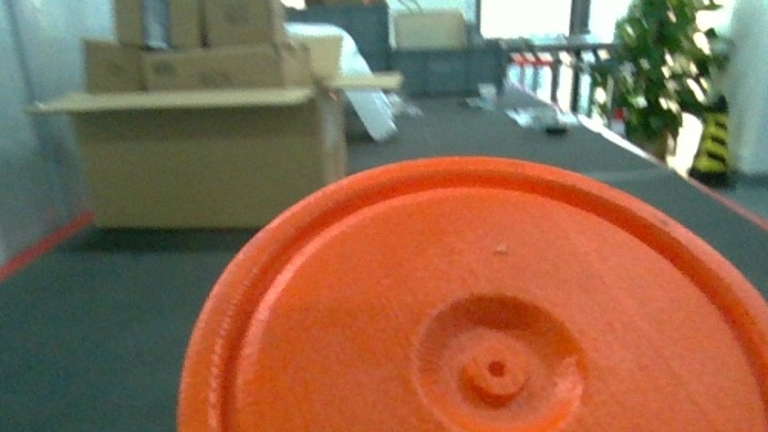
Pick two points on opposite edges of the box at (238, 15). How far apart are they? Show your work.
True size: about 14.4 cm
Endpoints: (205, 18), (284, 12)
Size in the image = sqrt((284 - 205)^2 + (18 - 12)^2) = 79 px
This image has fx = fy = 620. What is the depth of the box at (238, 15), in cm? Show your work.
Depth = focal length * true size / size in the image = 620 * 14.4 / 79 = 113.0 cm
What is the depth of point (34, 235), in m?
1.167
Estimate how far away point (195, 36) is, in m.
1.105
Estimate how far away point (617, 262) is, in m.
0.069
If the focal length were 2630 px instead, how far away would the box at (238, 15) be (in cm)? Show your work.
Depth = focal length * true size / size in the image = 2630 * 14.4 / 79 = 479.4 cm
